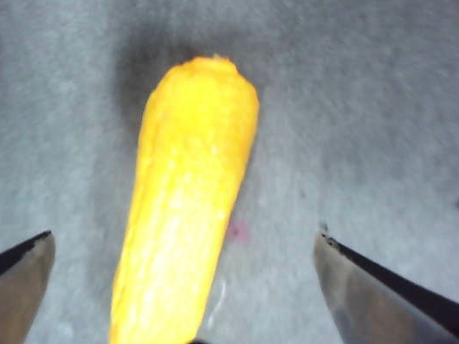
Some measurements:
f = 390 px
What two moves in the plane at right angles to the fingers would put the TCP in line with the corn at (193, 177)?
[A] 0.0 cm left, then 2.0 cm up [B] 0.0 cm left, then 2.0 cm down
A
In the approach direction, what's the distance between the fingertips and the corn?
2.0 cm.
